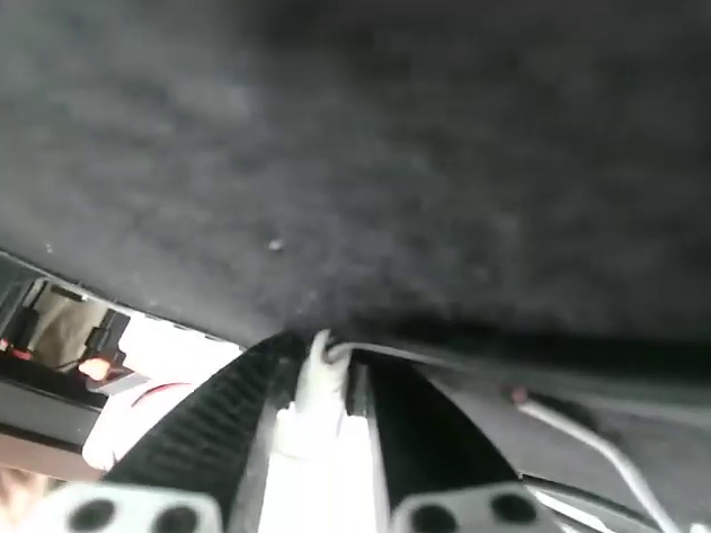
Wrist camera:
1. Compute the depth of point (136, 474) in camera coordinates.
It's about 3.2 inches away.
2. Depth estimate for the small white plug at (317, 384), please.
4.7 inches or so.
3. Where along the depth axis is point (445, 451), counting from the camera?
Depth: 3.5 inches.
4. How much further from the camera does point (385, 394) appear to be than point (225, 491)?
I'd say 1.0 inches.
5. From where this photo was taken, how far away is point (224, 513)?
Looks like 3.0 inches.
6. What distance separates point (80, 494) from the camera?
Close to 2.9 inches.
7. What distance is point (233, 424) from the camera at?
Depth: 3.7 inches.
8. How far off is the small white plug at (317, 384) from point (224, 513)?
They're about 1.8 inches apart.
